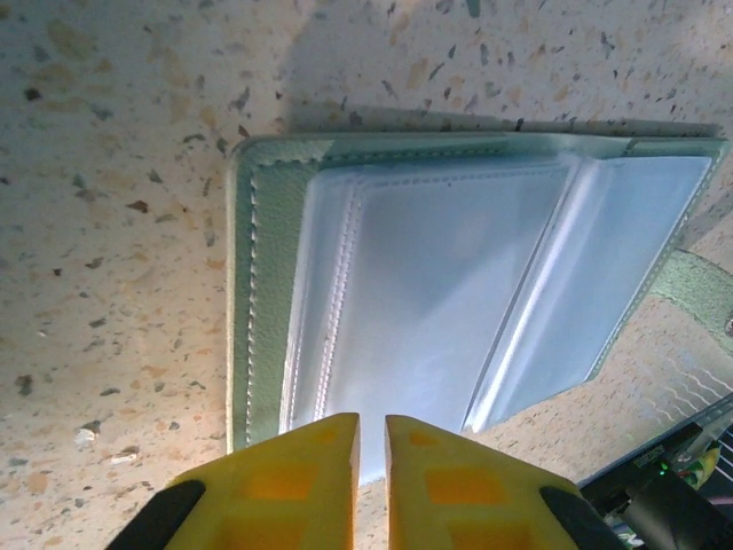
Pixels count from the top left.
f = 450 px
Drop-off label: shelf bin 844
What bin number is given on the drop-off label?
The label gives bin 844.
Camera-to-card holder seen at 458,264 range? Round it.
Around 10 cm.
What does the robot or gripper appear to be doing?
It seems to be reaching toward an item on a speckled surface, perhaps to pick it up.
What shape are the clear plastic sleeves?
Roughly rectangular
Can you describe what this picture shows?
A yellow two-fingered gripper is over an open green card holder with clear plastic sleeves, lying on a pale speckled surface, with some dark equipment at the lower right.
I want to know how far the point at 523,16 is from the camera. Round it.
It's about 8 cm away.
